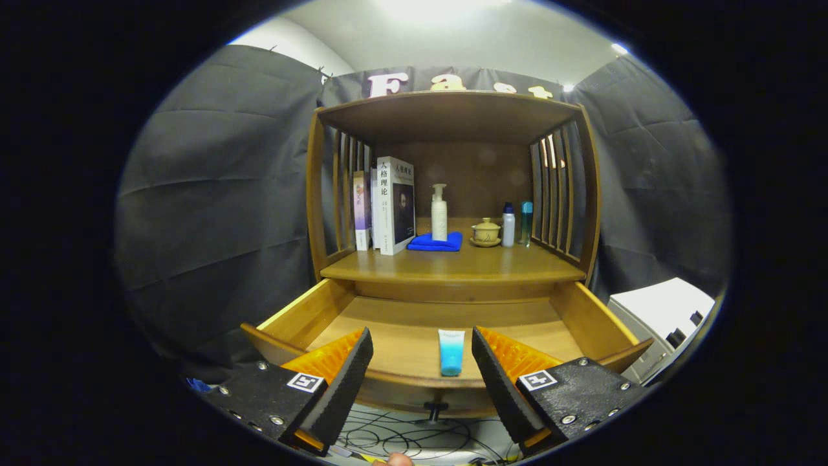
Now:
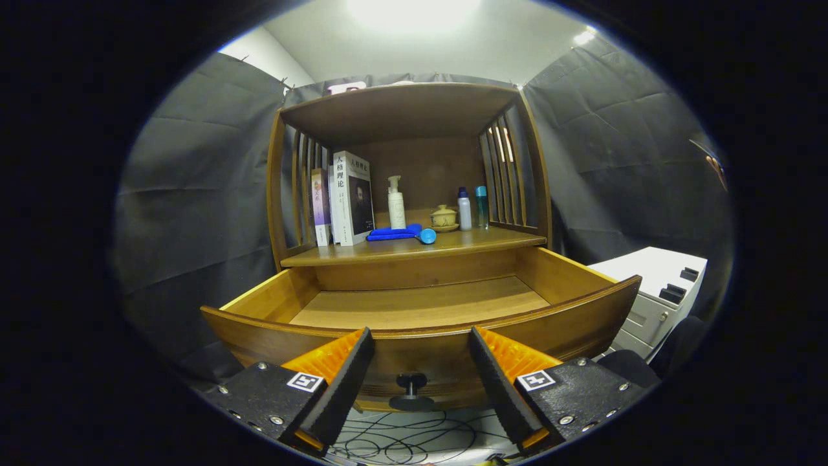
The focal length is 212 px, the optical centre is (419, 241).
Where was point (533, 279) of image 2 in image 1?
[564, 309]
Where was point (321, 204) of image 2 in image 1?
[362, 209]
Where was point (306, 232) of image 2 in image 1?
[346, 236]
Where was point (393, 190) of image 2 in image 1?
[437, 198]
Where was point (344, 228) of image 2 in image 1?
[385, 237]
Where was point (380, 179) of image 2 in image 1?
[424, 183]
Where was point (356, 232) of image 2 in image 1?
[397, 240]
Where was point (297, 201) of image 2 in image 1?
[338, 207]
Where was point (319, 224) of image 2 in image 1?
[360, 228]
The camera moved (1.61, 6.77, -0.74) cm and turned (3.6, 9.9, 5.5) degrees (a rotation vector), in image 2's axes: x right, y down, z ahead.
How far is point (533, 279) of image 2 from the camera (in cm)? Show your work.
Match in image 1: (564, 309)
Lens distortion: too large to triangulate
Depth ≈ 37.7 cm
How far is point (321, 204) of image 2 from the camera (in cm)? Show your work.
Match in image 1: (362, 209)
Lens distortion: too large to triangulate
Depth ≈ 51.5 cm
